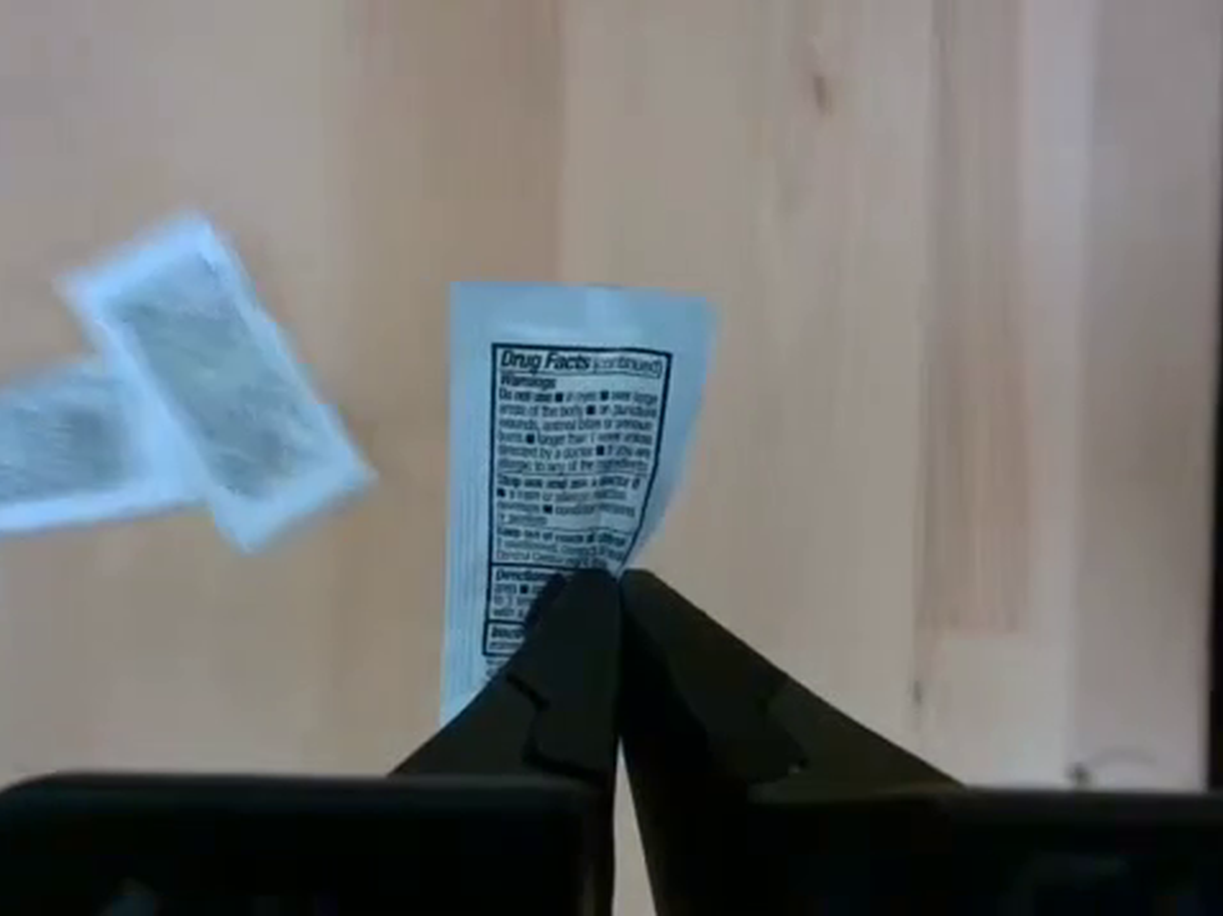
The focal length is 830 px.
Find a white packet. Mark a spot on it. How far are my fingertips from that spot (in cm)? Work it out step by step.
Where the fingertips would meet: pixel (585, 609), depth ≈ 11.0 cm
White packet: pixel (185, 336), depth ≈ 16.2 cm
Forward = object depth − fingertip depth = 16.2 − 11.0 = 5.2 cm
Right of the fingertips ≈ -7.3 cm
Down from the fingertips ≈ -4.4 cm
Straight-line distance = √(forward² + right² + down²) = √(5.2² + (-7.3)² + (-4.4)²) = 10.0 cm
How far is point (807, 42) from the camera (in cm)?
19.1
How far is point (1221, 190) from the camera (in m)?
0.219
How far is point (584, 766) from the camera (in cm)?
6.3
